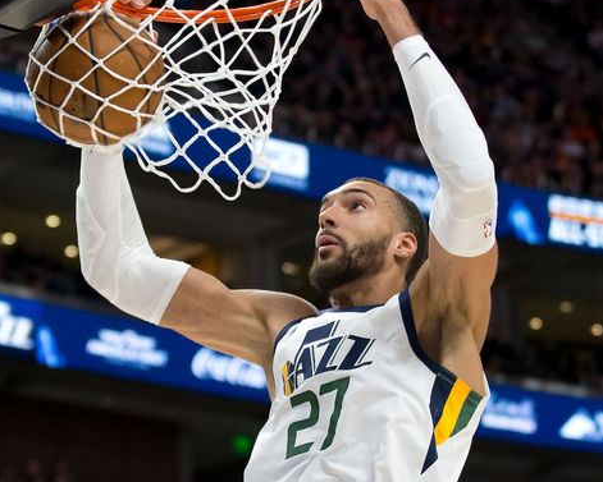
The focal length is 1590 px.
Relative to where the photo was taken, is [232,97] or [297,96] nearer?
[232,97]

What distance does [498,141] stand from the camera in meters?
21.3

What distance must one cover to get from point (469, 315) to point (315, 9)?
3.27 ft

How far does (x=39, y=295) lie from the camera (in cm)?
1672

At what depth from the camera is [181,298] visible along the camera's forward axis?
4209 millimetres

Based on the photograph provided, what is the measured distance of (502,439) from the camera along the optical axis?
65.1 feet

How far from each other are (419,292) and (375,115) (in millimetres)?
16794

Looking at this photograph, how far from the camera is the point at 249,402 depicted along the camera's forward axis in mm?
18802

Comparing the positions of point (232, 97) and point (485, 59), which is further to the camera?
point (485, 59)

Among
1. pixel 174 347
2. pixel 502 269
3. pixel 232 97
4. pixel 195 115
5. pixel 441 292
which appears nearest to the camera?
pixel 441 292

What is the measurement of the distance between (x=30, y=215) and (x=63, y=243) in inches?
32.6

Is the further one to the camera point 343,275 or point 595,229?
point 595,229

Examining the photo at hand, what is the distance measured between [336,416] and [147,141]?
40.6 feet

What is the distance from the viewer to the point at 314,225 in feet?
67.3

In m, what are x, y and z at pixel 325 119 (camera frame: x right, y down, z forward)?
(0.30, -1.50, 19.64)

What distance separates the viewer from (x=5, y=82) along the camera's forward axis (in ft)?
55.0

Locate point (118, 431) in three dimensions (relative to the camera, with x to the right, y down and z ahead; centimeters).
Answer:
(-228, 237, 1971)

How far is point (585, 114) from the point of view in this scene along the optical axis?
2268 centimetres

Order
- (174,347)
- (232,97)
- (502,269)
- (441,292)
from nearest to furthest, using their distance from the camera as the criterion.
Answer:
(441,292) → (232,97) → (174,347) → (502,269)

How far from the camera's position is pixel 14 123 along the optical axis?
16.8 meters

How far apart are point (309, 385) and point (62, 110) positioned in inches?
34.6

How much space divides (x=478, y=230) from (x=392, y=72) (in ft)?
59.3

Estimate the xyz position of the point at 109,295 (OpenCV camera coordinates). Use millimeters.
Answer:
(-518, 148, 4284)
